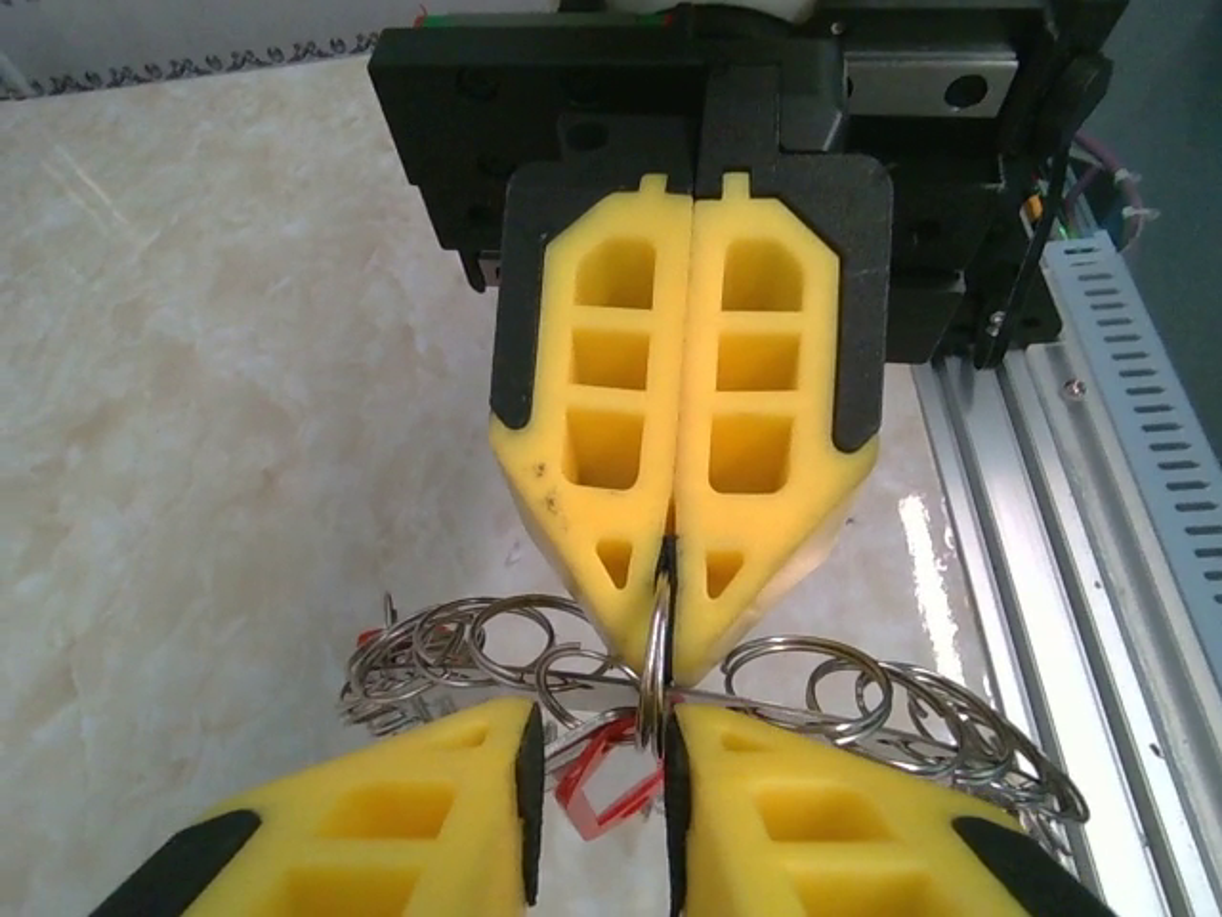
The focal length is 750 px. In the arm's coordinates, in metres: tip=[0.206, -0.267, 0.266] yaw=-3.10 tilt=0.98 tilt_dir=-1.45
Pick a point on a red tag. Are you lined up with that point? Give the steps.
Red tag: pixel (592, 822)
Going straight down, the gripper lands at: (673, 849)
Offset right in the image ≈ -0.033 m
Offset up in the image ≈ 0.008 m
Image right, in the arm's axes = (cos(yaw), sin(yaw)) = (cos(-3.10), sin(-3.10)) = (-0.999, -0.042)
Image up, in the arm's axes = (-sin(yaw), cos(yaw)) = (0.042, -0.999)
Move = offset right * image right + offset up * image up = -0.033 * (-0.999, -0.042) + 0.008 * (0.042, -0.999) = (0.033, -0.007) m
Goal = tip + move = (0.206, -0.267) + (0.033, -0.007) = (0.239, -0.274) m
Length of the move = sqrt(0.033^2 + (-0.007)^2) = 0.034 m
Lined up (within 0.02 m)? 0.034 >= 0.02, so no
